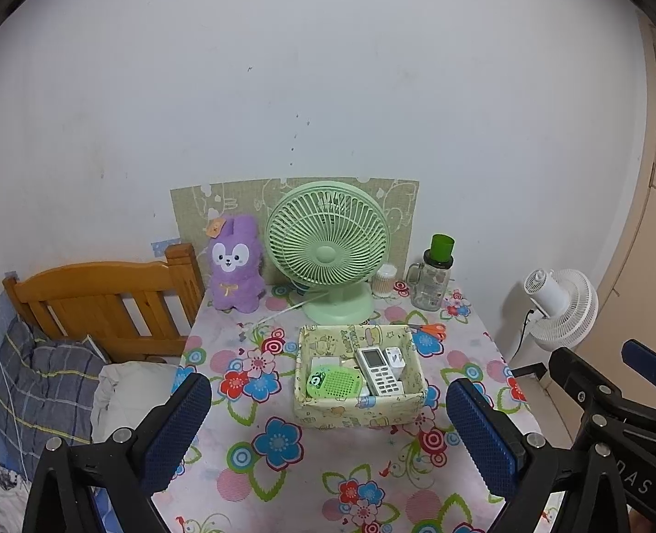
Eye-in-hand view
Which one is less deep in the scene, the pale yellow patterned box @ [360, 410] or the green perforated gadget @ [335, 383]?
The pale yellow patterned box
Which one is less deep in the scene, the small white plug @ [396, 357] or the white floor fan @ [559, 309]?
The small white plug
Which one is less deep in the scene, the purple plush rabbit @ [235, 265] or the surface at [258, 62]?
The surface at [258, 62]
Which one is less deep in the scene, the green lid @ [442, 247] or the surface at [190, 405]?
The surface at [190, 405]
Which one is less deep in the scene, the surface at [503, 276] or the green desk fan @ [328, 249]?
The green desk fan @ [328, 249]
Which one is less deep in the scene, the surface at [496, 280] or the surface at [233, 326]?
The surface at [233, 326]
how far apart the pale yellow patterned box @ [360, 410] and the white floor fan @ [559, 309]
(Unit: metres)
0.746 metres
